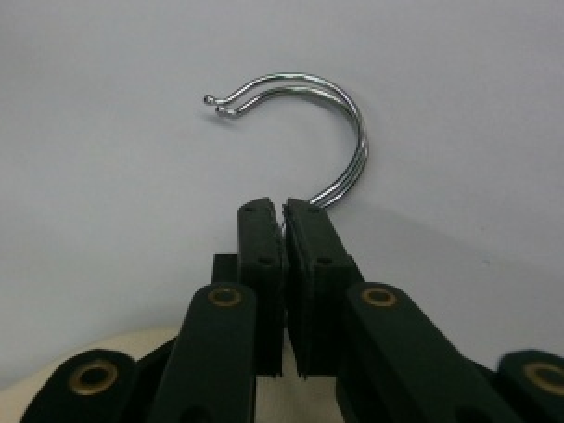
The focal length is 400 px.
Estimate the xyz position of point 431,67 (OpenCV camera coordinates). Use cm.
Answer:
(4.8, -4.7, 13.5)

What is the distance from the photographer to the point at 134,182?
0.435 ft

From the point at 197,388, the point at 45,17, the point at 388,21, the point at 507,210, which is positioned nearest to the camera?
the point at 197,388

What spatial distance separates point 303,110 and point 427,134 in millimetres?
39

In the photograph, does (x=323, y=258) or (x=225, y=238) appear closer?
(x=323, y=258)

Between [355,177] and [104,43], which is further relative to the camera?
[104,43]

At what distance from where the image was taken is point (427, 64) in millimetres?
136

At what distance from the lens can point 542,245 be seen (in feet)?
0.366

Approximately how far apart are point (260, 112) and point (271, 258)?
0.075 meters

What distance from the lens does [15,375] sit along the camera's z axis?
4.45 inches

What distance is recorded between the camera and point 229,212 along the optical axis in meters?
0.125

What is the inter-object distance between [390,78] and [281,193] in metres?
0.053

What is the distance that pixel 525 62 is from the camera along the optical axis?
0.432 feet

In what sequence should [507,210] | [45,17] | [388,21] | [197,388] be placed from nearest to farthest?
1. [197,388]
2. [507,210]
3. [388,21]
4. [45,17]

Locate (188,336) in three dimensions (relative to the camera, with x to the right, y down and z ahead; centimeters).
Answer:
(-1.3, 1.7, 5.5)

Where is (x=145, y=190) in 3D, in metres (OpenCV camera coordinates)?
(-0.046, -0.007, 0.131)

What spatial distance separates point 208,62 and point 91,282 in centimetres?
8.8

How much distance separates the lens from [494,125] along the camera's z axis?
0.412 feet

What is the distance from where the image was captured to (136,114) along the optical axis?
0.143m

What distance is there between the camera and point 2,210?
13.4 cm

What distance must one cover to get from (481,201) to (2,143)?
167 mm

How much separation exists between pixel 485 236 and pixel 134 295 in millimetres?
101

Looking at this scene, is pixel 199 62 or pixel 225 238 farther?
pixel 199 62
